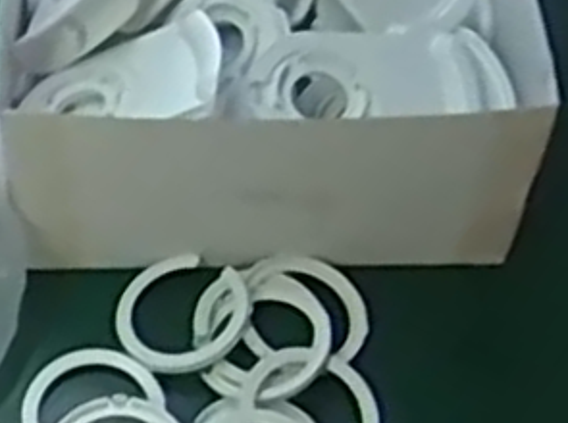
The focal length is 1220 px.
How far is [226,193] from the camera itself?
0.46m

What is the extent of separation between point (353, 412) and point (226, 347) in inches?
2.06

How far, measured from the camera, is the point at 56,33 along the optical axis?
1.522 feet

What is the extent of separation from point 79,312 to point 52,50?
10.5 cm

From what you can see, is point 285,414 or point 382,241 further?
point 382,241

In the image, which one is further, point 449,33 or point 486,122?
point 449,33

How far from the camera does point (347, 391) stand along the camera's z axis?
460mm

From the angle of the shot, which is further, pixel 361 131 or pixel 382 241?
pixel 382 241

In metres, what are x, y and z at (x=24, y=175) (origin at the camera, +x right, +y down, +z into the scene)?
(-0.095, -0.013, 0.441)

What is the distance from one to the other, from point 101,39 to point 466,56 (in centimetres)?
14.3

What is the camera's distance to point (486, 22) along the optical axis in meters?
0.53

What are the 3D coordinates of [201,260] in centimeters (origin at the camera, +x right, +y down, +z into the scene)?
(-3.3, 2.0, 49.2)

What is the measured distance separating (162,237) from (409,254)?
0.10 metres

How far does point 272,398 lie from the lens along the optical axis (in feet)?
1.47

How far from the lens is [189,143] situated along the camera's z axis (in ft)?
1.41

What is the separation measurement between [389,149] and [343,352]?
80mm

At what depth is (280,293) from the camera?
481 millimetres

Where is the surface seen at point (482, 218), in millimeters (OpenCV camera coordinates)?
(76, 2, 481)

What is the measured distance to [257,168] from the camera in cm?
44.5

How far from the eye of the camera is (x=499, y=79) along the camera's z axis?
1.579 ft

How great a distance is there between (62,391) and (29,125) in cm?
10.1
